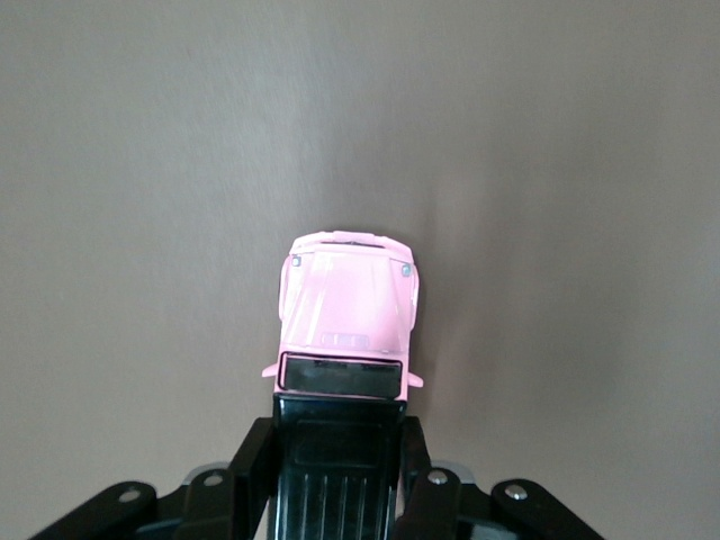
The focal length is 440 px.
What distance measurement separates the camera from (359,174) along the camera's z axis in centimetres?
17.7

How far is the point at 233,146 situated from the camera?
0.582ft

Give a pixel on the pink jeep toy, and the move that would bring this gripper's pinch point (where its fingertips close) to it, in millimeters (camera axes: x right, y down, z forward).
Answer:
(347,321), offset (5, -47, -20)

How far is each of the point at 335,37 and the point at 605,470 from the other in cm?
21.7

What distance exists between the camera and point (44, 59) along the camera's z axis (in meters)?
0.174

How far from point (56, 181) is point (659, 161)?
0.248m

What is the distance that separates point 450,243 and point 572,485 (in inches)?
4.80

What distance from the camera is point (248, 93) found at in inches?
6.87

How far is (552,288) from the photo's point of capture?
0.182 meters

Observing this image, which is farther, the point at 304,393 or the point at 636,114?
the point at 636,114

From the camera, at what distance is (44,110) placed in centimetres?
17.7

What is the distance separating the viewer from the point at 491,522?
104mm

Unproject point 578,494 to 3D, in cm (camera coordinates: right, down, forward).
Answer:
(9.6, 9.8, 19.3)

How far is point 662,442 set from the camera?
0.621 feet

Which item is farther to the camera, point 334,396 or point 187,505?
point 334,396

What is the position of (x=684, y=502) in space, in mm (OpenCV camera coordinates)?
(143, 101, 193)

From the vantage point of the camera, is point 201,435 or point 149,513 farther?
point 201,435

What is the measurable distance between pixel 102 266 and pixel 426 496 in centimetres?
16.0
